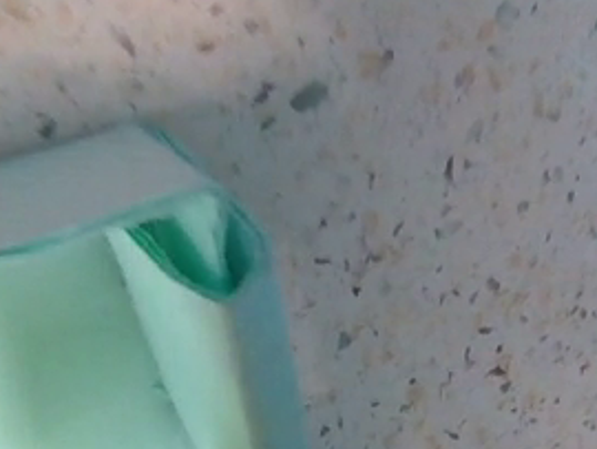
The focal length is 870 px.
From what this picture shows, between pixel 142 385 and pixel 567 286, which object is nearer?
pixel 142 385

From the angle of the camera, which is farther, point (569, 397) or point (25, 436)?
point (569, 397)

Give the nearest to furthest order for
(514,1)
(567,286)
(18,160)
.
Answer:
(18,160)
(514,1)
(567,286)

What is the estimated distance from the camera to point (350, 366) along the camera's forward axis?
0.440ft

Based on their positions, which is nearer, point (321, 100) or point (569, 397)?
point (321, 100)

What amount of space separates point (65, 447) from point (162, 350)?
22 mm

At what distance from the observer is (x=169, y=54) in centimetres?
10.8

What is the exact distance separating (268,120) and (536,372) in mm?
71

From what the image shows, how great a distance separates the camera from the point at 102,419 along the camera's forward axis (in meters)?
0.12

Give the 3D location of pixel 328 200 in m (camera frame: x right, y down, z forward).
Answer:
(0.004, -0.003, 0.124)

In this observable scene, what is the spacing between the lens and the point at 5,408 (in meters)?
0.11

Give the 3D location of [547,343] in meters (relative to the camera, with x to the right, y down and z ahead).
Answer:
(0.044, 0.021, 0.151)

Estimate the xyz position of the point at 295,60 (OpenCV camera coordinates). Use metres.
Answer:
(0.000, -0.022, 0.115)

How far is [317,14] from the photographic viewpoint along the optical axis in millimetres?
114

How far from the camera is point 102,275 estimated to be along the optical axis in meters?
0.11

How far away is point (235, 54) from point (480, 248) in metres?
0.05

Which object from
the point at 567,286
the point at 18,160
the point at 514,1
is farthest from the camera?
the point at 567,286

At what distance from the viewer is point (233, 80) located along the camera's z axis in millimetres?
113

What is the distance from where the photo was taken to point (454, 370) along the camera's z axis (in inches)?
5.64

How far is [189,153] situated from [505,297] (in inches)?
2.40

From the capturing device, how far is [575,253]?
147 mm
